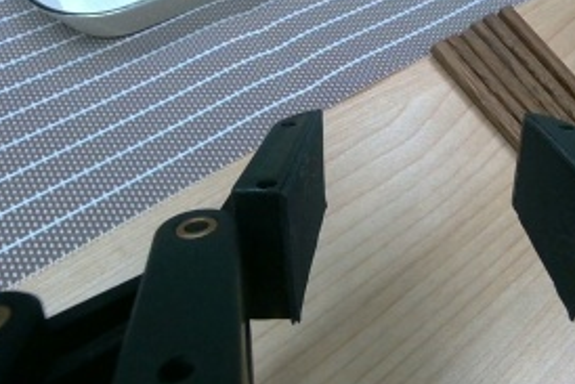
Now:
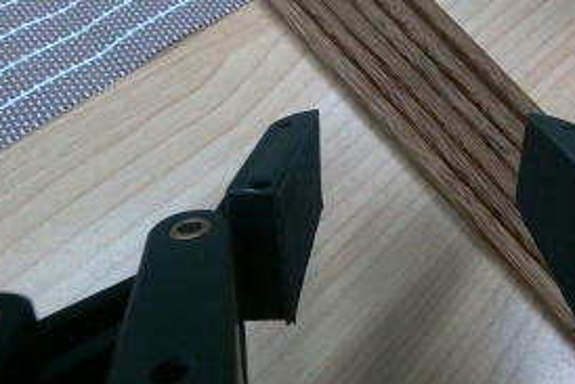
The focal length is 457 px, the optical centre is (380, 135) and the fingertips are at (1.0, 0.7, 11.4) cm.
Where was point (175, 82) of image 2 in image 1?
[371, 117]
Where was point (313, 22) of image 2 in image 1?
[481, 81]
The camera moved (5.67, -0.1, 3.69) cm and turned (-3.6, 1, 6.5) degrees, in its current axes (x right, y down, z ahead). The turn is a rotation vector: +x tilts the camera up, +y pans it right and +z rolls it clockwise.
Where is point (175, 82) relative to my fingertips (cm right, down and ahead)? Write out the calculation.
Same point in image 1: (371, 117)
Lens distortion: small
Corrected for the turn = (371, 117) rotated by (3.6, -1, -6.5) degrees = (359, 90)
Parallax in x = 359 − 175 = 184 px
Pixels from centre = 359 − 380 = -21 px
Depth = (focal length × move right − pixels from centre × move ahead) / parallax = (457 × 5.67 − (-21) × 3.69) / 184 = (2591.19 − (-77.49)) / 184 = 2668.68 / 184 = 14.5 cm
Right of the camera = (x − centre x) × depth / focal length = (175 − 380) × 14.5 / 457 = -6.5 cm
Down from the camera = (y − centre y) × depth / focal length = (82 − 135) × 14.5 / 457 = -1.7 cm
From the fingertips = (right, down, depth) − fingertips = (-6.5, -1.7, 14.5) − (1.0, 0.7, 11.4) = (-7.5, -2.4, 3.1) cm
Between the fingers? no
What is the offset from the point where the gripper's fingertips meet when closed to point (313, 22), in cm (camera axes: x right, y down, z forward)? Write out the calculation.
Same point in image 1: (481, 81)
Lens distortion: small
Corrected for the turn = (481, 81) rotated by (3.6, -1, -6.5) degrees = (465, 41)
Parallax in x = 465 − 313 = 152 px
Pixels from centre = 465 − 380 = 85 px
Depth = (focal length × move right − pixels from centre × move ahead) / parallax = (457 × 5.67 − 85 × 3.69) / 152 = (2591.19 − 313.65) / 152 = 2277.54 / 152 = 15.0 cm
Right of the camera = (x − centre x) × depth / focal length = (313 − 380) × 15.0 / 457 = -2.2 cm
Down from the camera = (y − centre y) × depth / focal length = (22 − 135) × 15.0 / 457 = -3.7 cm
From the fingertips = (right, down, depth) − fingertips = (-2.2, -3.7, 15.0) − (1.0, 0.7, 11.4) = (-3.2, -4.4, 3.6) cm
Between the fingers? no
